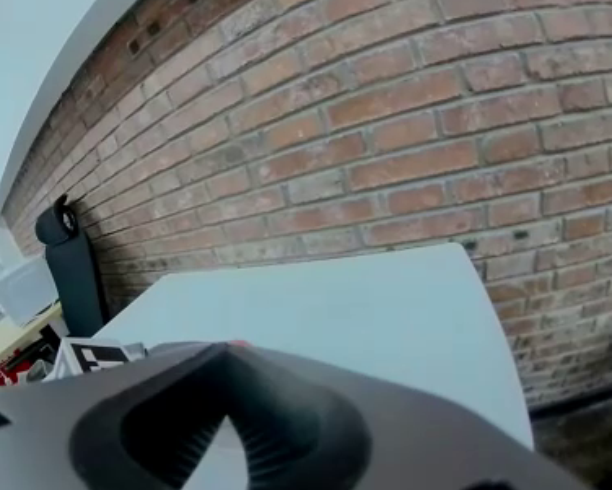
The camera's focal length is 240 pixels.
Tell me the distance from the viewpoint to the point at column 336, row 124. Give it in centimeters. 40.8 centimeters
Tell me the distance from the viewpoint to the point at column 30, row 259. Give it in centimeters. 67.6 centimeters
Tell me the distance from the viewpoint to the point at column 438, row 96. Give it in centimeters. 35.4 centimeters
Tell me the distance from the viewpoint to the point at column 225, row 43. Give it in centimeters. 36.0 centimeters
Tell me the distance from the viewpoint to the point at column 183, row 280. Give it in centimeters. 63.7 centimeters
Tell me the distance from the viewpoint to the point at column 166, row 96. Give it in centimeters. 42.8 centimeters
